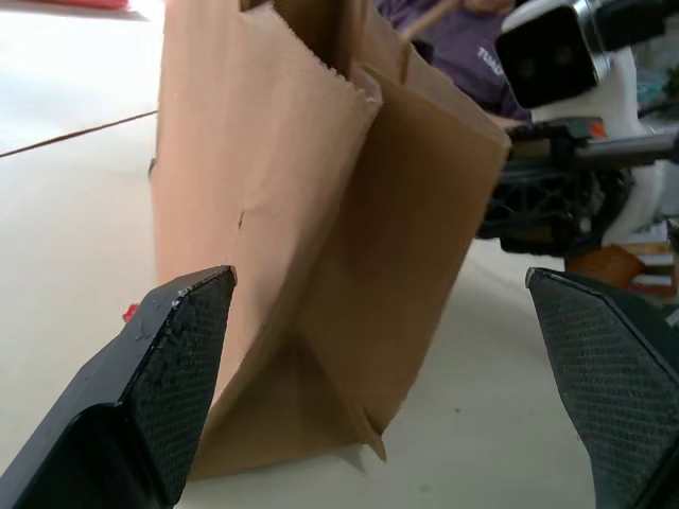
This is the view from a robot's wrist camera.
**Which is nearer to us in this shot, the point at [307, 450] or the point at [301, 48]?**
the point at [301, 48]

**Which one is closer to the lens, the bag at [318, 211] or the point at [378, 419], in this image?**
the bag at [318, 211]

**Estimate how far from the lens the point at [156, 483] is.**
6.3 cm

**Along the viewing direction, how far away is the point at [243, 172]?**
11.0 cm

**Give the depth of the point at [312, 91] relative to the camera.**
7.9 cm

